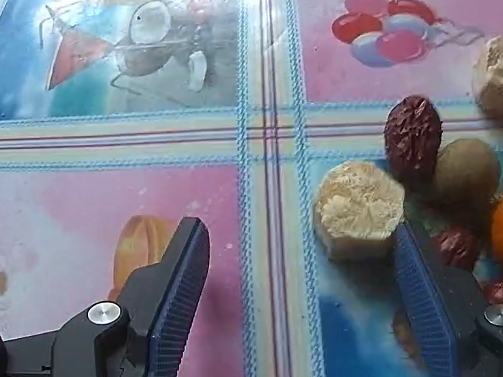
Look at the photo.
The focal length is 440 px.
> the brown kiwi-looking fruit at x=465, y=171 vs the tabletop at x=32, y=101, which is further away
The tabletop is further.
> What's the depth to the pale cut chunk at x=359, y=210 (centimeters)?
Around 12.4 cm.
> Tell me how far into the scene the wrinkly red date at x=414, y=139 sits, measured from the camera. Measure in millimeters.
The camera is 138 mm from the wrinkly red date at x=414, y=139.
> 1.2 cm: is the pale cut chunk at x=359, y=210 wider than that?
Yep
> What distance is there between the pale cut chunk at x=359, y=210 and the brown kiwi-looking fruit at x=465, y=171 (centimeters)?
Somewhere around 3.5 cm.
